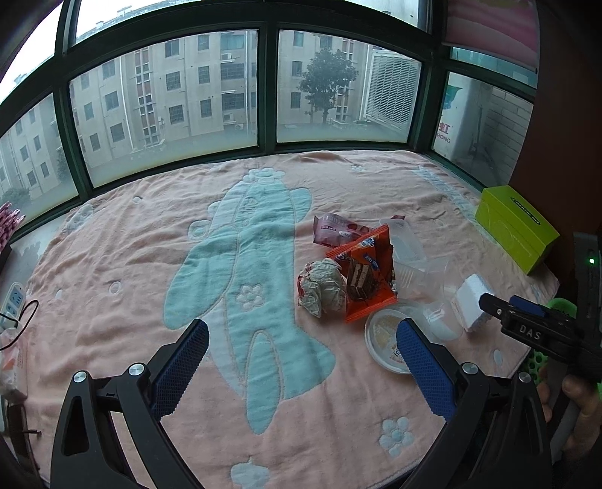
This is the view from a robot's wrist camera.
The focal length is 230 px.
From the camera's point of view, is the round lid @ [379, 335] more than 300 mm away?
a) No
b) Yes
a) No
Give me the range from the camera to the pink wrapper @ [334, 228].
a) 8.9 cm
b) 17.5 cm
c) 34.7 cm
c) 34.7 cm
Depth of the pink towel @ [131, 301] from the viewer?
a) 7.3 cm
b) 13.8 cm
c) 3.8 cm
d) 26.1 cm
d) 26.1 cm
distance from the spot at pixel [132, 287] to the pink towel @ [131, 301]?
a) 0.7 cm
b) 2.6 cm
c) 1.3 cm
b) 2.6 cm
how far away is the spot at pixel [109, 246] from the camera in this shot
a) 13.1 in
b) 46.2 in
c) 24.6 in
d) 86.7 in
a) 13.1 in
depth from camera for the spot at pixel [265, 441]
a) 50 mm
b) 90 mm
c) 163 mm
c) 163 mm
